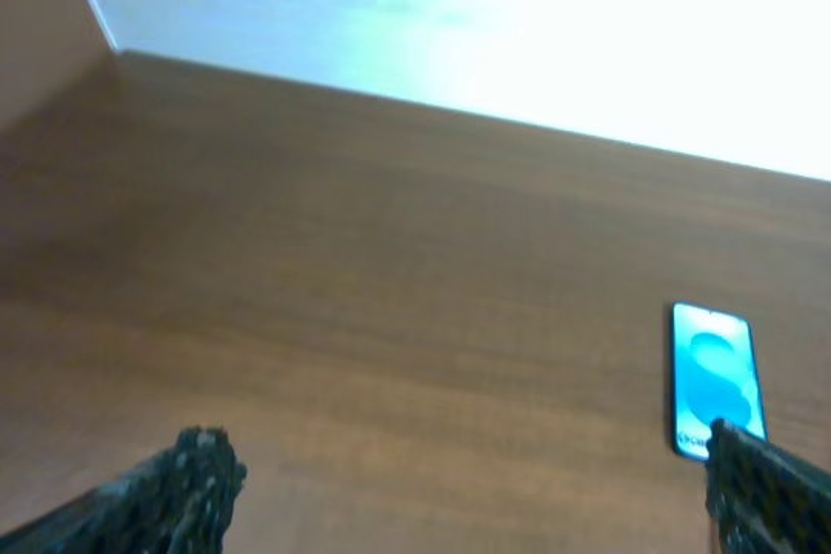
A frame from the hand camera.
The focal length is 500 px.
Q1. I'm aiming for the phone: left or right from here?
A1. I'd say right.

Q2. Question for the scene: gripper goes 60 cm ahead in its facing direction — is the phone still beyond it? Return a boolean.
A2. false

